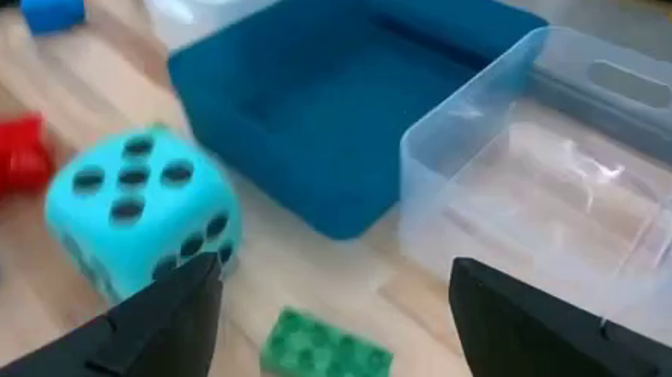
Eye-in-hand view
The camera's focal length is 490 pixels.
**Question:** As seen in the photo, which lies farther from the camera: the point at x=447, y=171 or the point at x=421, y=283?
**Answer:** That would be the point at x=447, y=171.

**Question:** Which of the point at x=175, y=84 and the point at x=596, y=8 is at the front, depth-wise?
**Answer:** The point at x=175, y=84 sits closer.

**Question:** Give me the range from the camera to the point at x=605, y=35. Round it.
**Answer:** Maybe 227 cm.

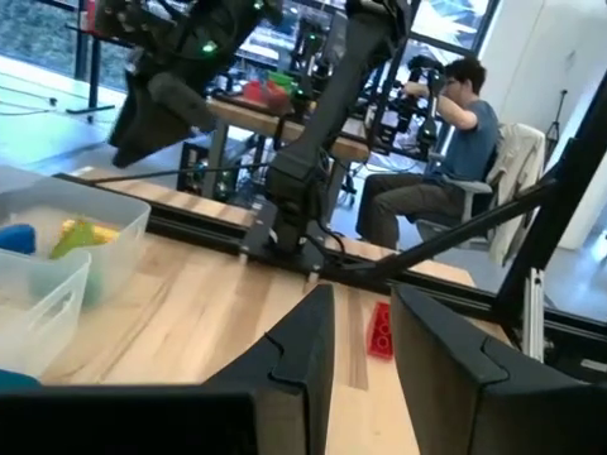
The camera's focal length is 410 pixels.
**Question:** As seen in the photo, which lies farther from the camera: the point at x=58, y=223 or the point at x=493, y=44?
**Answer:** That would be the point at x=493, y=44.

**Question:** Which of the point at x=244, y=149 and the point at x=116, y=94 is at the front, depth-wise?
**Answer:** The point at x=244, y=149 sits closer.

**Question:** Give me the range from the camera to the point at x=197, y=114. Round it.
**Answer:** Maybe 35 cm.

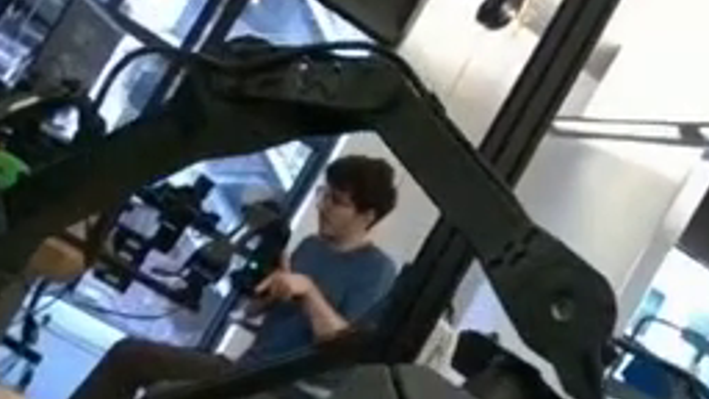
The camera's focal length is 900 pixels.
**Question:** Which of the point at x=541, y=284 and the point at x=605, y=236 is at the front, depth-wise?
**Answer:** The point at x=541, y=284 sits closer.

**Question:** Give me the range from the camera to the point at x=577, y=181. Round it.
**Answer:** Maybe 445 cm.

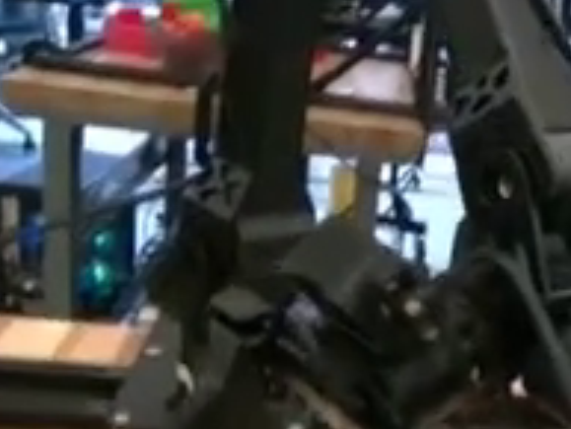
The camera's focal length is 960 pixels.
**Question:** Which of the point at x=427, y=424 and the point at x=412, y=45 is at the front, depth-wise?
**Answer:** The point at x=427, y=424 sits closer.

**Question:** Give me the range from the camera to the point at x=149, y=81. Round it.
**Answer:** Maybe 199 cm.

